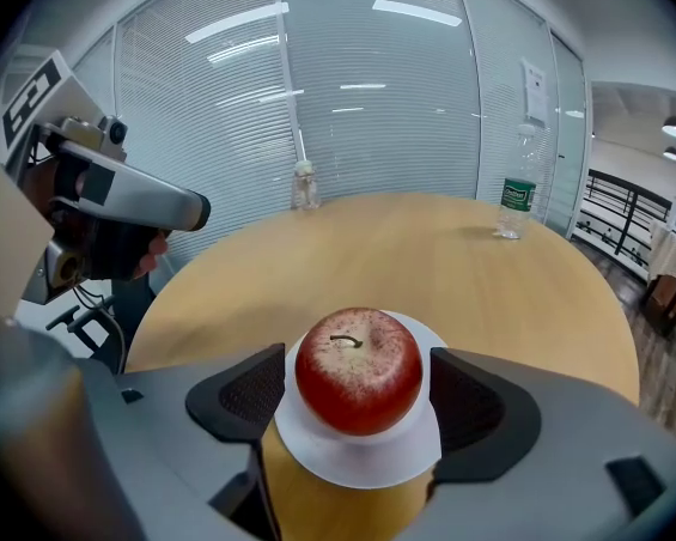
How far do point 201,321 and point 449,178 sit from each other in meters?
1.26

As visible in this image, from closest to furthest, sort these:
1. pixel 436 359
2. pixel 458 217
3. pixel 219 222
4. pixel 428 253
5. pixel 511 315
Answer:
1. pixel 436 359
2. pixel 511 315
3. pixel 428 253
4. pixel 458 217
5. pixel 219 222

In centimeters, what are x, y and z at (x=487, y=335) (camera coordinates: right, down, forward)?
(15.0, 6.9, 14.5)

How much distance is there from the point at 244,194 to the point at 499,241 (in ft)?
3.41

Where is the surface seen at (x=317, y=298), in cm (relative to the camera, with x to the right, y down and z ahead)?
(-2.8, 3.9, 24.6)

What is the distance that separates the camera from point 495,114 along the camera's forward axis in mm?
654

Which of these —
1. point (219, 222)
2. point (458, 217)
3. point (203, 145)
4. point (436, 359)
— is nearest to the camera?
point (436, 359)

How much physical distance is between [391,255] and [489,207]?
44.0cm

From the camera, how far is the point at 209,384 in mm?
45

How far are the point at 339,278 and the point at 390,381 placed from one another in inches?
8.37

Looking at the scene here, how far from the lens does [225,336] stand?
0.688 feet

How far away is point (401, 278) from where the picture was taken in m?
0.25

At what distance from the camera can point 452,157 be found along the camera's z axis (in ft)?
2.69

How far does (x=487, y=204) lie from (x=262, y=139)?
99.0cm

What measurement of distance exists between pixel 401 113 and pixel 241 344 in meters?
1.09

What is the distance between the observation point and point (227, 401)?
0.152 ft

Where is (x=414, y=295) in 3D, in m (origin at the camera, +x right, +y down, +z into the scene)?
(0.097, 0.032, 0.218)

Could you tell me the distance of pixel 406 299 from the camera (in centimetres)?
21.3

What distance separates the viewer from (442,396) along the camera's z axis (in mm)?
65

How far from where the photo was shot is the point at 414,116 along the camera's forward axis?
0.70 meters

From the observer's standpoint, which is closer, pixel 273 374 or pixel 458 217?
pixel 273 374

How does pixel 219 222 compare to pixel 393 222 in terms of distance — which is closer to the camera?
pixel 393 222

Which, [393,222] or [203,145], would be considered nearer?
[393,222]
